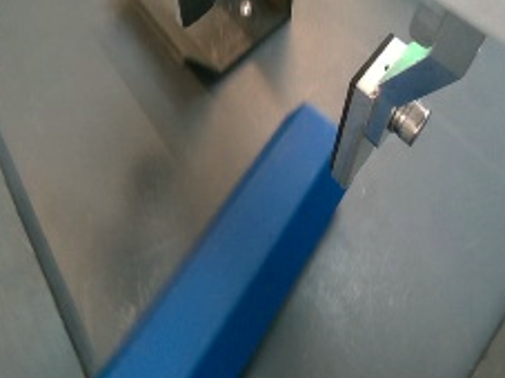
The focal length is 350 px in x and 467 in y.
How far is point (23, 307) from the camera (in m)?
0.176
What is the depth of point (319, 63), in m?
0.270
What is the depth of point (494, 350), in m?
0.175
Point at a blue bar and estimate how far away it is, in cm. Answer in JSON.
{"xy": [179, 365], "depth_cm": 14.2}
